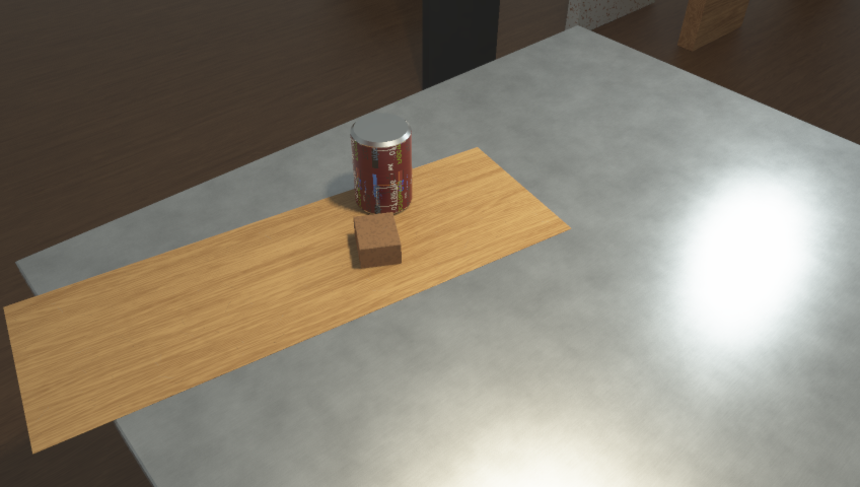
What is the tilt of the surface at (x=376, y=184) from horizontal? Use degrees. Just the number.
90
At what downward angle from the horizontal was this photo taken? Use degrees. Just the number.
41
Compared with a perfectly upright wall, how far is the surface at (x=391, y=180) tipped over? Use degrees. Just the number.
0
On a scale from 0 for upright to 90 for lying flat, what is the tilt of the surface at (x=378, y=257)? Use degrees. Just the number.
0
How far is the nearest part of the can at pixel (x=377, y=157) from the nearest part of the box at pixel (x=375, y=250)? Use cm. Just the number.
2.8
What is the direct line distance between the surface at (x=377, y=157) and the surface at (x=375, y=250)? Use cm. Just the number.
11.2
